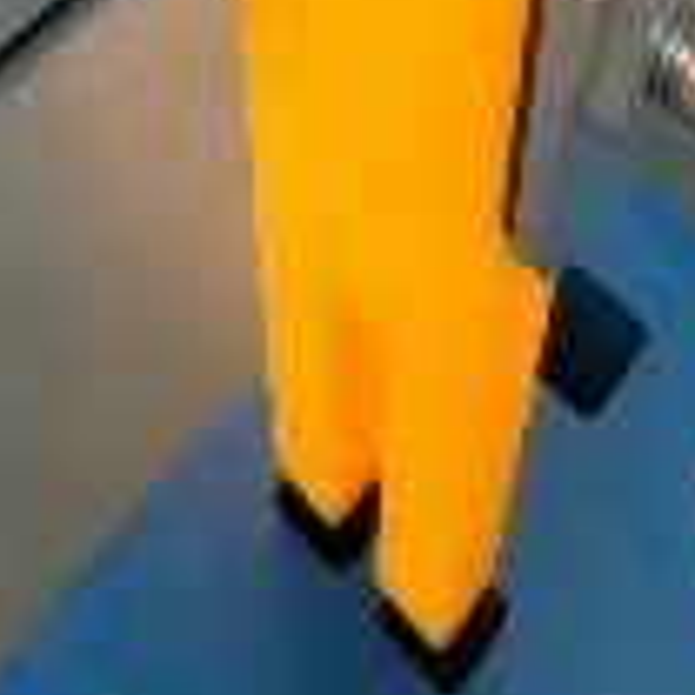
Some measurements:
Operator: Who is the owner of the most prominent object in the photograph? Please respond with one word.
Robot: Unknown
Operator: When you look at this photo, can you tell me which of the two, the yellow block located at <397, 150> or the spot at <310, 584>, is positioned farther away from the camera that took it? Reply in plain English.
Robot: The spot at <310, 584>, by depth.
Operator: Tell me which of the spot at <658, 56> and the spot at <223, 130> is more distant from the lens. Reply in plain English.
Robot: It would be the spot at <223, 130>.
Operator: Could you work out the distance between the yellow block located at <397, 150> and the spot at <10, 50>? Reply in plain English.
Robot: Just about 27.3 cm.
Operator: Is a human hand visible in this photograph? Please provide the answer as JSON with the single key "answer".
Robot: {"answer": "no"}
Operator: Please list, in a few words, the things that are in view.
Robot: Yellow-orange object with black tips, blue surface, beige-grey panel, metallic part
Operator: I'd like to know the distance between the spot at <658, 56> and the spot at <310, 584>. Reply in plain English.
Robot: I get 15.4 cm.
